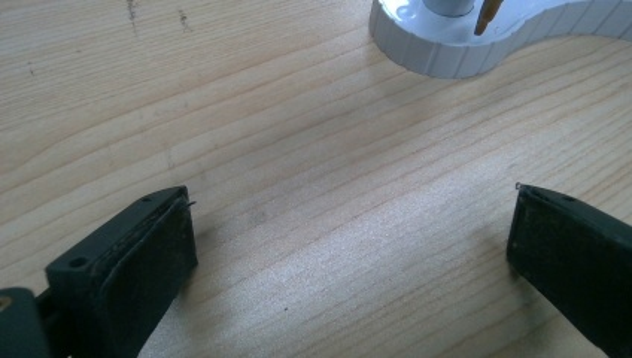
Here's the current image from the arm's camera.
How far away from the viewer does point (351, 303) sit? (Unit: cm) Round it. Estimated at 9 cm.
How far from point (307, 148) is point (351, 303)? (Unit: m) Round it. Close to 0.05 m.
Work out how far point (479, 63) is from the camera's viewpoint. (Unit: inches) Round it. It's roughly 5 in from the lens.
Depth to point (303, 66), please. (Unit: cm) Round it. 13 cm or so.
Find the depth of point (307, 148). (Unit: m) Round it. That's 0.11 m.
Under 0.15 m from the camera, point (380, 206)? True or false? true
